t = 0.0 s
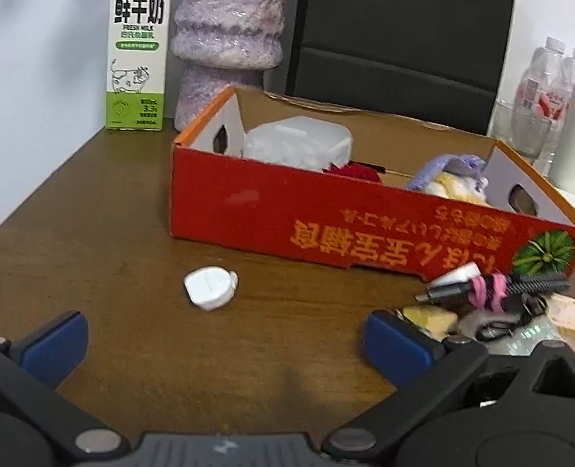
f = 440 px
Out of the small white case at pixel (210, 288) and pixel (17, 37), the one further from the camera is pixel (17, 37).
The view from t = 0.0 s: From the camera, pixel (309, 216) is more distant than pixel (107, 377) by 98 mm.
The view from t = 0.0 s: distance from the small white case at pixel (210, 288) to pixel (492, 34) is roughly 444 mm
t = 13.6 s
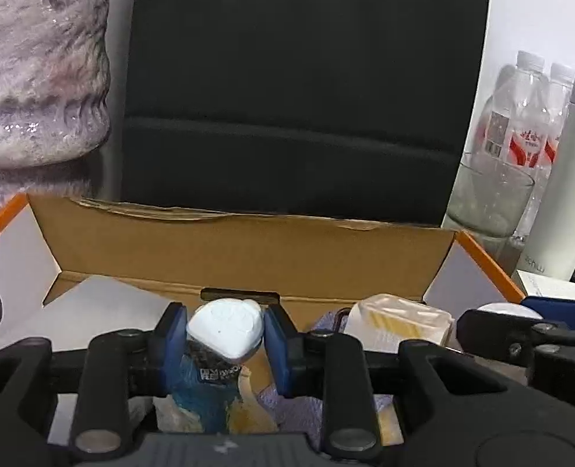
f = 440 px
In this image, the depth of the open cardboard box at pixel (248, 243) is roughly 303 mm.
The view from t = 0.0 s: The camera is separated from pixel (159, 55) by 468 mm.
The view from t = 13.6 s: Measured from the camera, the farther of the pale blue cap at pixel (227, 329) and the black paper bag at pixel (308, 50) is the black paper bag.
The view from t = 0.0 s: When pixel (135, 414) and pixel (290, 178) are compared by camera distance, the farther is pixel (290, 178).
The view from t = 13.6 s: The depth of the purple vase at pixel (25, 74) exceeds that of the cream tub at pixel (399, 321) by 45 mm.
